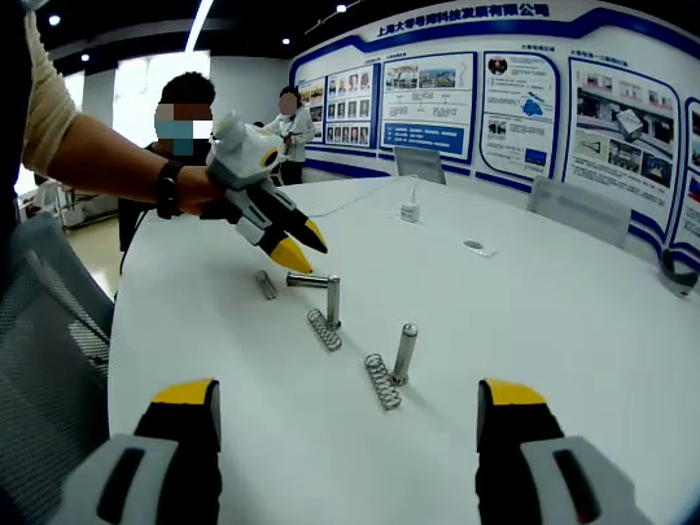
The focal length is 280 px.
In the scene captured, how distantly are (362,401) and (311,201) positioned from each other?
0.610m

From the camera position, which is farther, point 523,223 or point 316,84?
point 316,84

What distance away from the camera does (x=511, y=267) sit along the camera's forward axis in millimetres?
413

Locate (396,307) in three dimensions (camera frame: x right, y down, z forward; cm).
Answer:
(5.2, 5.2, 30.6)

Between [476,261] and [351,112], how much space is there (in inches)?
126.15

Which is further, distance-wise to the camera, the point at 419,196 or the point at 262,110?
the point at 262,110

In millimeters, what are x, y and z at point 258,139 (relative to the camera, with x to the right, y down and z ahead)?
(-97, -130, 258)

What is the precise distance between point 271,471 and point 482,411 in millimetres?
132

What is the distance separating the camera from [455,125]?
2.057 meters

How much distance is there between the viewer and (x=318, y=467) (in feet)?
0.453

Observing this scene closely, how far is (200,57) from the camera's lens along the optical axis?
9.261ft

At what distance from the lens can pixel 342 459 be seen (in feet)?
0.475

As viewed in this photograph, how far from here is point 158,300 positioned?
0.282 meters

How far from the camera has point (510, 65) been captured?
1.442 metres

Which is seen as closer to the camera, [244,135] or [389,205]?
[244,135]

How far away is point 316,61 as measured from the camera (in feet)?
10.760

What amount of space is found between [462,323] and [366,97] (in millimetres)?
3190

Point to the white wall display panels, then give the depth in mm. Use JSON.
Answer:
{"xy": [519, 104], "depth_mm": 1533}

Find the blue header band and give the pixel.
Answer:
(459,30)
